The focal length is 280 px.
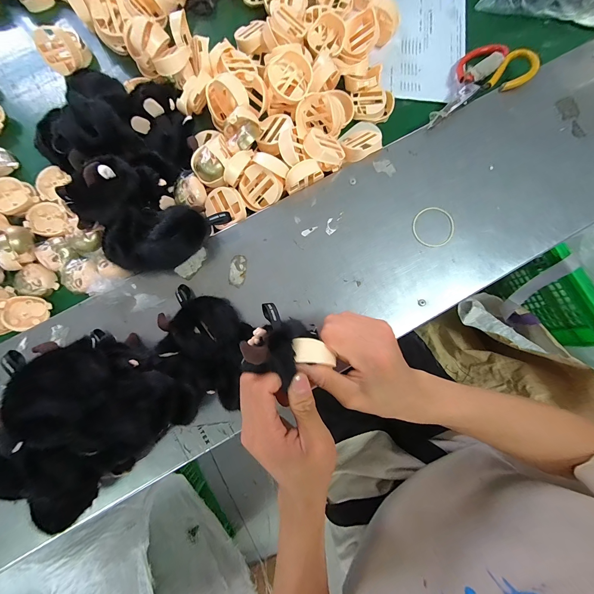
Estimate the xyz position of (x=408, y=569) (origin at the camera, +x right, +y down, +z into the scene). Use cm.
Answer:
(11.8, 28.8, 29.4)

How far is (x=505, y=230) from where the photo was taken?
381 mm

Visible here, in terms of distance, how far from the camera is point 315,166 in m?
0.369

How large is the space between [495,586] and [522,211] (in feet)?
1.395

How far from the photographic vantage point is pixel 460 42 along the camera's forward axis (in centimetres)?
45.5

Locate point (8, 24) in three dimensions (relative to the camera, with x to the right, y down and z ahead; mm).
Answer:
(-498, -470, 481)

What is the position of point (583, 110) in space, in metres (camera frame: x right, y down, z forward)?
(0.415, -0.270, 0.405)

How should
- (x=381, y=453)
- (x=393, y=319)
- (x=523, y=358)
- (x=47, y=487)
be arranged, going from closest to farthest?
1. (x=47, y=487)
2. (x=393, y=319)
3. (x=381, y=453)
4. (x=523, y=358)

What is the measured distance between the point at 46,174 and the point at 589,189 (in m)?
0.769

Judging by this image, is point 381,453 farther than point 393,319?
Yes

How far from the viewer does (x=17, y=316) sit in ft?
1.188

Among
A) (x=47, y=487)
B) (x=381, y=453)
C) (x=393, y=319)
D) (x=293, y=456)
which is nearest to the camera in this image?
(x=293, y=456)

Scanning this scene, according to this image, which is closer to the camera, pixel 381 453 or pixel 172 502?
pixel 381 453

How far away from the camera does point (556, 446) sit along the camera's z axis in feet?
0.968

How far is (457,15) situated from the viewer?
1.523ft

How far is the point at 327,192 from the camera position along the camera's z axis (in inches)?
15.27

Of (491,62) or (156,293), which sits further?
(491,62)

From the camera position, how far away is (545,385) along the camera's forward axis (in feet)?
1.796

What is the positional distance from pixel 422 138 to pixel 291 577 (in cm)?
53.7

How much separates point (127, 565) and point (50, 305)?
17.16 inches

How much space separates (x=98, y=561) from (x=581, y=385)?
879mm

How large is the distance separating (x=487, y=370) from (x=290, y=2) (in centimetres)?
78.3

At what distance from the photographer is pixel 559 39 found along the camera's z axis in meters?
0.467
